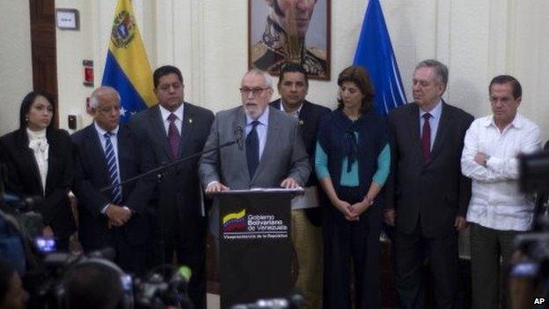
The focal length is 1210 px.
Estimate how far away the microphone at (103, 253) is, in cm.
481.2
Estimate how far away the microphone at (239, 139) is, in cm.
801.6
